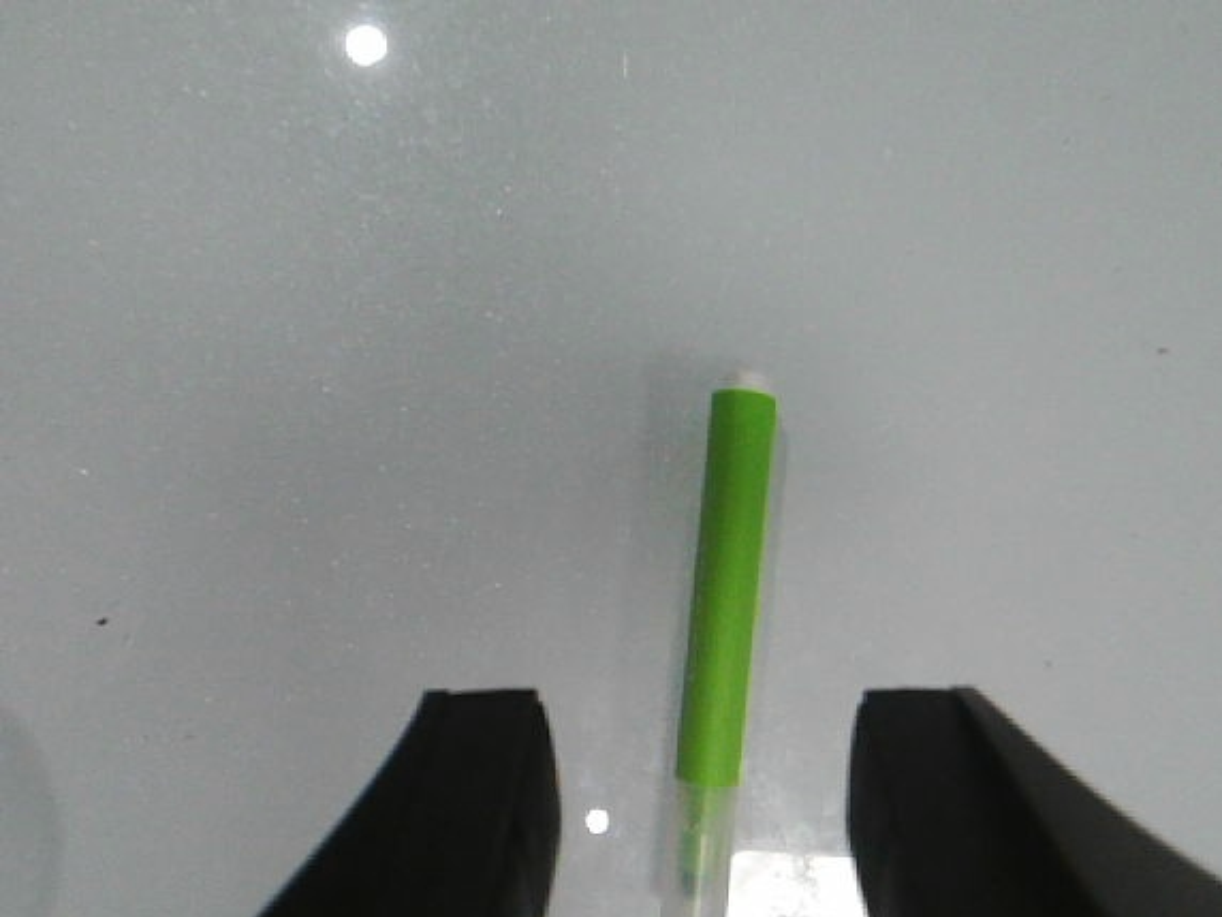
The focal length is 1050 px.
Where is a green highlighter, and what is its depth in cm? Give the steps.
Pixel: (742, 426)
Edges: (688, 653), (750, 659)
Size in the image = sqrt((750 - 688)^2 + (659 - 653)^2) = 62 px
Real size ≈ 1.4 cm
Distance from the camera = focal length * real size / size in the image = 1050 * 1.4 / 62 = 23.7 cm
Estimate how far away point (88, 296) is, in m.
0.263
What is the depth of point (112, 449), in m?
0.260
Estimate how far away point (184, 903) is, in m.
0.251
